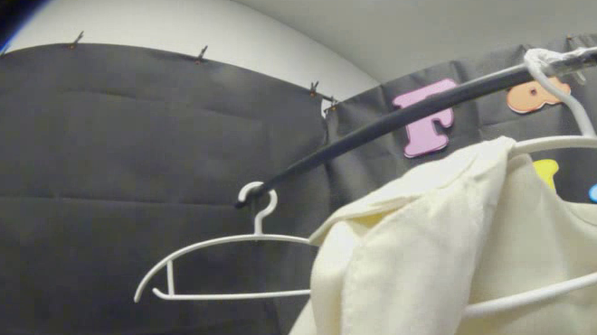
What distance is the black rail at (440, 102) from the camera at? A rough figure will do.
Around 9 inches.
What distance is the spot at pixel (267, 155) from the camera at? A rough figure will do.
Around 46 inches.
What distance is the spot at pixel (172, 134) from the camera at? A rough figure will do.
Around 38 inches.
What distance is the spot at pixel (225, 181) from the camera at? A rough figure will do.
Around 39 inches.
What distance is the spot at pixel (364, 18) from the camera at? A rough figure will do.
Around 101 inches.
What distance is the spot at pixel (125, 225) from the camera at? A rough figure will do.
Around 28 inches.
